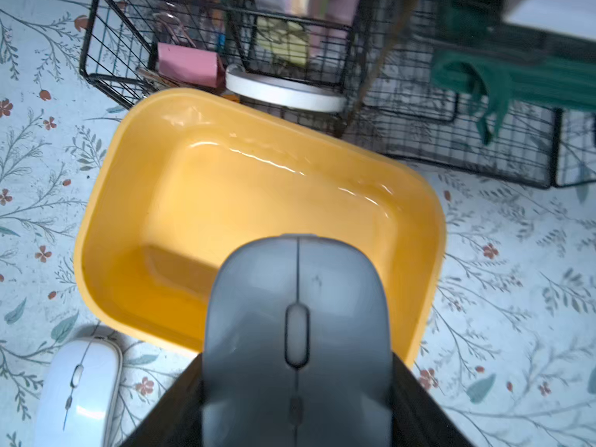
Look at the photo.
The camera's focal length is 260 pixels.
Camera-to-spot at (279,88) range in inches? Number only.
=> 6.6
In this image, which is closer: the spot at (362,158) or the spot at (69,389)?
=> spot at (362,158)
Which is further off, the spot at (587,410) or the spot at (296,266)?
=> spot at (587,410)
Range to the spot at (177,86) in inches? Number only.
=> 8.7
what depth is the spot at (308,159) at
(in inches) Number only.
=> 8.9
